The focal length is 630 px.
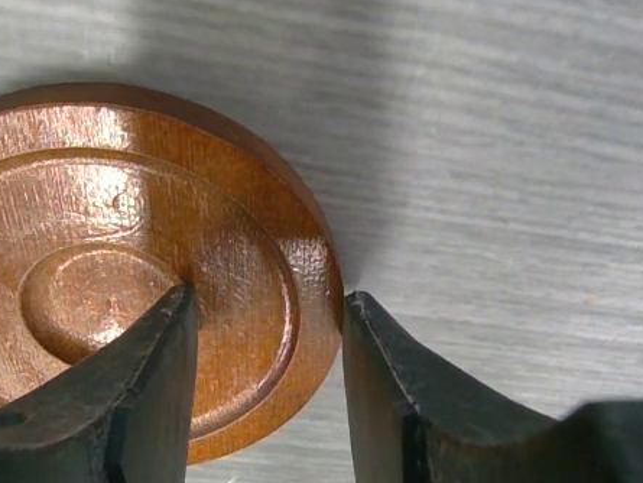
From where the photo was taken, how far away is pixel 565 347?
17.7cm

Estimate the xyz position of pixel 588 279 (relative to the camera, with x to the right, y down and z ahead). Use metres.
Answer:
(0.068, 0.010, 0.163)

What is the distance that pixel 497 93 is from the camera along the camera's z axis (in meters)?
0.131

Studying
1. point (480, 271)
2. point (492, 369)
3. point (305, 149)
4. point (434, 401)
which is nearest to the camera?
point (434, 401)

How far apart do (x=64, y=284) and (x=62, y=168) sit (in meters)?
0.030

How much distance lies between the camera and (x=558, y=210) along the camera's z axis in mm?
150

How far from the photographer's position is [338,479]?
202mm

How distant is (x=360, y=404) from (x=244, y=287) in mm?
44

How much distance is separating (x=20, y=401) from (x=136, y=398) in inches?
0.58

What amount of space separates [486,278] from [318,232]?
0.048 m

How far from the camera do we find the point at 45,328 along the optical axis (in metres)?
0.145

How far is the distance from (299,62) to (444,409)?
75 millimetres

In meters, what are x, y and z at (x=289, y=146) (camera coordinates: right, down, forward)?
(-0.007, -0.020, 0.133)

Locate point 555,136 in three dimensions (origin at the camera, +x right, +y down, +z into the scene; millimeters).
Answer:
(51, -23, 138)

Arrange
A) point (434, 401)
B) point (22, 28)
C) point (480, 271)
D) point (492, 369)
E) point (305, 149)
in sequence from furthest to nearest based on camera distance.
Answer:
point (492, 369)
point (480, 271)
point (305, 149)
point (22, 28)
point (434, 401)

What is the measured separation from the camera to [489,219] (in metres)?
0.149

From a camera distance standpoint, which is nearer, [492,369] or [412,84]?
[412,84]

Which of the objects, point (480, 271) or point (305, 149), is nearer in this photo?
point (305, 149)

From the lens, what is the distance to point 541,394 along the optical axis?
187mm

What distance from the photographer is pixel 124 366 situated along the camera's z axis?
92 millimetres

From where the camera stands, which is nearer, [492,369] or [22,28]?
[22,28]

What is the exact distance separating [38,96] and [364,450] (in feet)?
0.294

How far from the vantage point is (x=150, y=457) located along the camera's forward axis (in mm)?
87
